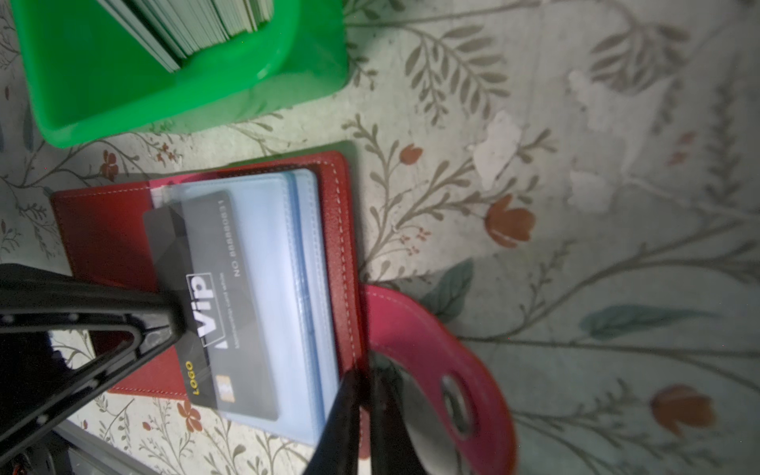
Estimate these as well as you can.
Prompt: Answer left or right: which side of the green tray @ (123, 94) is the hand on in the photo?
Response: right

Prompt: Relative to the gripper, is the open red card holder @ (103, 230) on the right or the left in this photo?
Response: left

Prompt: For moving the open red card holder @ (103, 230) to the green tray @ (123, 94), state the direction in the image: up or down.
Response: up

